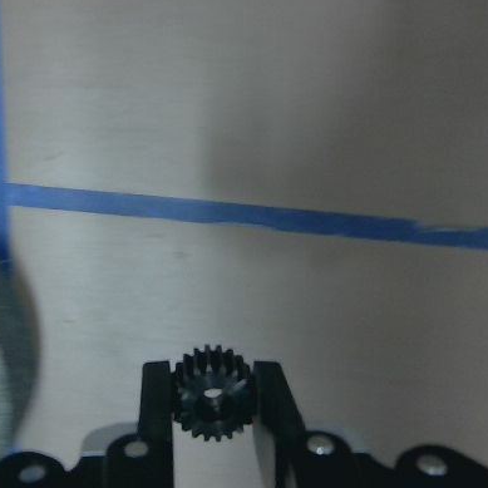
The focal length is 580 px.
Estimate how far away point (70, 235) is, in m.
0.255
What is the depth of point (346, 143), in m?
0.229
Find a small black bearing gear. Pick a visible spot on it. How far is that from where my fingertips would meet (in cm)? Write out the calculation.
Where the fingertips would meet: at (211, 397), depth ≈ 16.0 cm
Small black bearing gear: at (215, 381), depth ≈ 14.5 cm
Forward = object depth - fingertip depth = 14.5 - 16.0 = -1.5 cm
Right of the fingertips ≈ 0.0 cm
Down from the fingertips ≈ -0.9 cm
Distance = sqrt(forward^2 + right^2 + down^2) = sqrt((-1.5)^2 + 0.0^2 + (-0.9)^2) = 1.7 cm
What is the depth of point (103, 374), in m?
0.270
